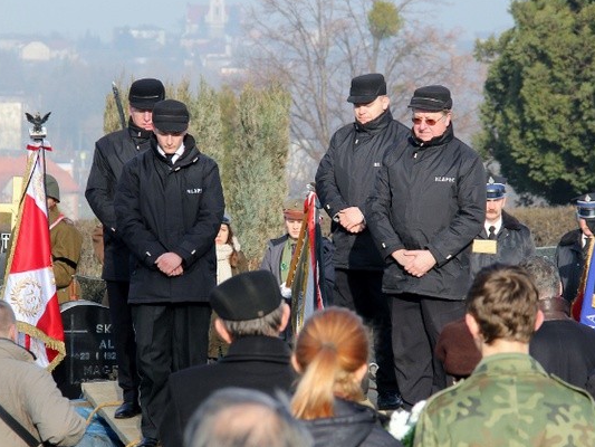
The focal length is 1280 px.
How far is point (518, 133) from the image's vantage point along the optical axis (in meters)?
33.6

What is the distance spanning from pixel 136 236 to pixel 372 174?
1.63 m

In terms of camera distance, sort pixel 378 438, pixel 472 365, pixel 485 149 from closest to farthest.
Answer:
pixel 378 438
pixel 472 365
pixel 485 149

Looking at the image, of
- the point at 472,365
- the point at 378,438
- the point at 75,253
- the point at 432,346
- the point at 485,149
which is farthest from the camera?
the point at 485,149

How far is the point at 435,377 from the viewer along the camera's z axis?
7.66 meters

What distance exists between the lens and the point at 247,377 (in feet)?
15.6

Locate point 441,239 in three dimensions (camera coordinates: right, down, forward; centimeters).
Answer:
(84, 9, 751)

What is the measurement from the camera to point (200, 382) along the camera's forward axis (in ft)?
15.6

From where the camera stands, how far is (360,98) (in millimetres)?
8366

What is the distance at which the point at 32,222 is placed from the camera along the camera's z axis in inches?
345

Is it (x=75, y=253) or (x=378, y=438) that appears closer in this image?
(x=378, y=438)

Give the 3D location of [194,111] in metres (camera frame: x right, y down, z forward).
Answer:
(-1.69, -1.84, 21.09)

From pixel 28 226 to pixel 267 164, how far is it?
40.4 feet

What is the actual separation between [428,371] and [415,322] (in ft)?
0.98

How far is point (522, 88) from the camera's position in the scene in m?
33.0

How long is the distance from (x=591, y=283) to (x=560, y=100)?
78.3 feet

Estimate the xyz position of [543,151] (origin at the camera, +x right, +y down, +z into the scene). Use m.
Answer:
(6.34, -1.86, 33.15)

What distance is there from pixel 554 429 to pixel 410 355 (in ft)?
11.5

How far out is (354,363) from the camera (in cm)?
416

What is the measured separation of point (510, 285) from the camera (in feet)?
14.1

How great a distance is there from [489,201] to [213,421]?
6.46 meters

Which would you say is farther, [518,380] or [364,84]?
[364,84]

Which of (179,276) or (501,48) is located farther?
(501,48)
